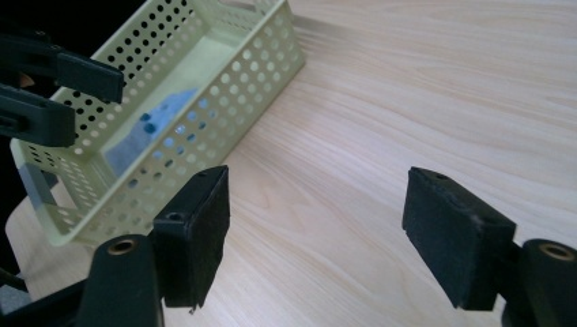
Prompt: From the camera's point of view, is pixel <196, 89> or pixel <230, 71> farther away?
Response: pixel <196, 89>

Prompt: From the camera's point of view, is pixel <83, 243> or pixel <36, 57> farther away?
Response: pixel <83, 243>

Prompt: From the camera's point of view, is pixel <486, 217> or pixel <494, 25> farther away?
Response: pixel <494, 25>

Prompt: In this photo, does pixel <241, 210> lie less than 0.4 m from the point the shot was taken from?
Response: yes

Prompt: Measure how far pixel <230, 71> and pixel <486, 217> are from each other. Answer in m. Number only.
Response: 0.24

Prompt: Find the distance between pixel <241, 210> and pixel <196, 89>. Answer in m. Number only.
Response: 0.18

